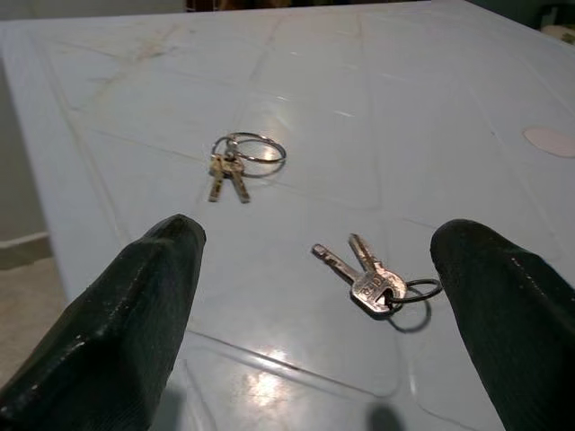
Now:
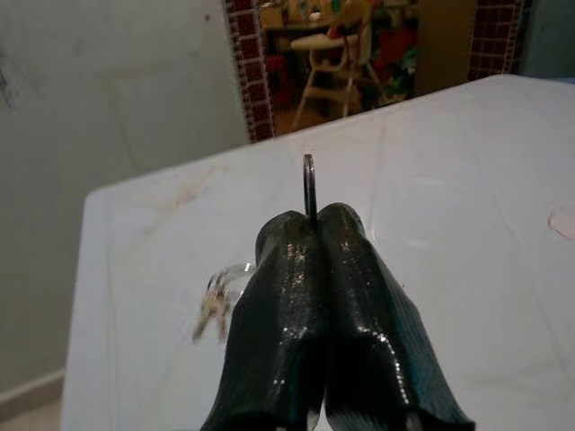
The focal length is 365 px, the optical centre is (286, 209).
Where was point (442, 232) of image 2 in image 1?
[441, 130]
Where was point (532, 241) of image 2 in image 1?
[516, 148]
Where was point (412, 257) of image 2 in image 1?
[420, 148]
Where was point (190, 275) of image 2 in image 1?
[189, 137]
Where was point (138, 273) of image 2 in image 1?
[117, 127]
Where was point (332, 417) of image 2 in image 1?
on the gripper
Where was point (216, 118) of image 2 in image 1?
out of view
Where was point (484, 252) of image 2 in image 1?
[480, 153]
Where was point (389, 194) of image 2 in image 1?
[383, 89]
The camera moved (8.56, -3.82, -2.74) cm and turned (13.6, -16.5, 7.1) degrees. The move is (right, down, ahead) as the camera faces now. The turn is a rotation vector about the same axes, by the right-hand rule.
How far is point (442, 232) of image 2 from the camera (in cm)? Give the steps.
Same point in image 1: (441, 130)
Lens distortion: small
Without the rotation = (441, 130) rotated by (-13.6, 16.5, -7.1) degrees = (571, 184)
Disparity in x = 571 − 442 = 129 px
Pixels from centre = 571 − 286 = 285 px
Depth = (focal length × move right − pixels from centre × move ahead) / disparity = (365 × 8.56 − 285 × (-2.74)) / 129 = (3124.4 − (-780.9)) / 129 = 3905.3 / 129 = 30.3 cm
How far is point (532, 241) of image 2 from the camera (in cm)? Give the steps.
Same point in image 1: (516, 148)
Lens distortion: small
Without the rotation = (516, 148) rotated by (-13.6, 16.5, -7.1) degrees = (685, 189)
Disparity in x = 685 − 532 = 153 px
Pixels from centre = 685 − 286 = 399 px
Depth = (focal length × move right − pixels from centre × move ahead) / disparity = (365 × 8.56 − 399 × (-2.74)) / 153 = (3124.4 − (-1093.26)) / 153 = 4217.66 / 153 = 27.6 cm
